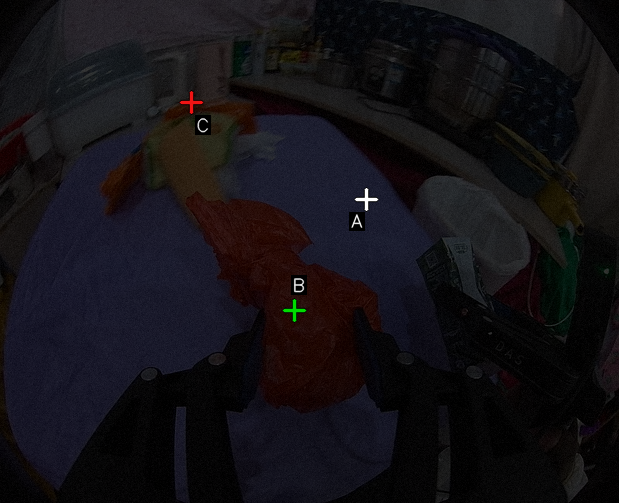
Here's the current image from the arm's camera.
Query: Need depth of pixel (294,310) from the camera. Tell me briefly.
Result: 0.10 meters or so.
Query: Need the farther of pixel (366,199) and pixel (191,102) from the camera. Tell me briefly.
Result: That would be pixel (366,199).
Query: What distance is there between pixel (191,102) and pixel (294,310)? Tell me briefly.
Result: 0.32 meters or so.
